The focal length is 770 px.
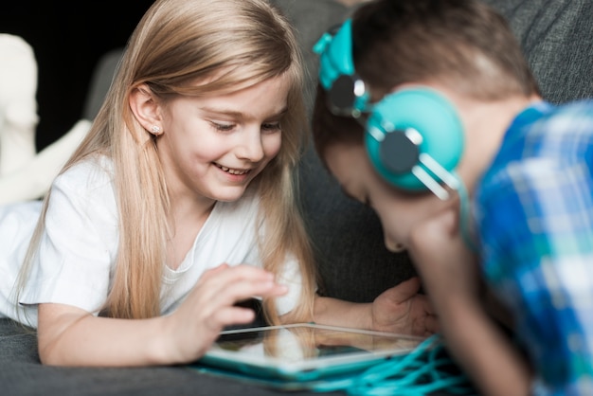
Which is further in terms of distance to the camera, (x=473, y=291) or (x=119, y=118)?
(x=119, y=118)

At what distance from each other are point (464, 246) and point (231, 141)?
1.71ft

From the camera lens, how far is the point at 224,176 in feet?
4.03

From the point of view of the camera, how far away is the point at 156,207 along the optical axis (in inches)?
48.6

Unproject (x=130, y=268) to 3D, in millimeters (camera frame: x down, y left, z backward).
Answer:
(110, 259, -1190)

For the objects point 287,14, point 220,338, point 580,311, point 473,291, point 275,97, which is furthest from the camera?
point 287,14

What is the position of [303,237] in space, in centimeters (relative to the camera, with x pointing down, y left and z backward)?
(7, -1, -138)

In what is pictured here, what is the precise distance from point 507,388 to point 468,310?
81mm

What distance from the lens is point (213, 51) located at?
115cm

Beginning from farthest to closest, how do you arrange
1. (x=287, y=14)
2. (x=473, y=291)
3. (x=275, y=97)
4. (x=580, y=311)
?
(x=287, y=14)
(x=275, y=97)
(x=473, y=291)
(x=580, y=311)

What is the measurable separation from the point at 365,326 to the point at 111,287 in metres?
0.41

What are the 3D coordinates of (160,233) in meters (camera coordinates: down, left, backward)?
(0.06, 0.22, -1.24)

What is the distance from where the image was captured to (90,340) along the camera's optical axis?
97cm

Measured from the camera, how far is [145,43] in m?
1.24

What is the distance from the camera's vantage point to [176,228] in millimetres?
1339

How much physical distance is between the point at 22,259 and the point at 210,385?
2.48 ft

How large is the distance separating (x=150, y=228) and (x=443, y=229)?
58 cm

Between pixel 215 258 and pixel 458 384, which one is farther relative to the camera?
pixel 215 258

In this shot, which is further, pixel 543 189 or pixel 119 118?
pixel 119 118

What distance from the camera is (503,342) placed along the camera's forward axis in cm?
73

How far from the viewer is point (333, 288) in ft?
4.52

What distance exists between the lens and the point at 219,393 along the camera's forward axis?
30.6 inches

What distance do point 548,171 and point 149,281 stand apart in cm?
74
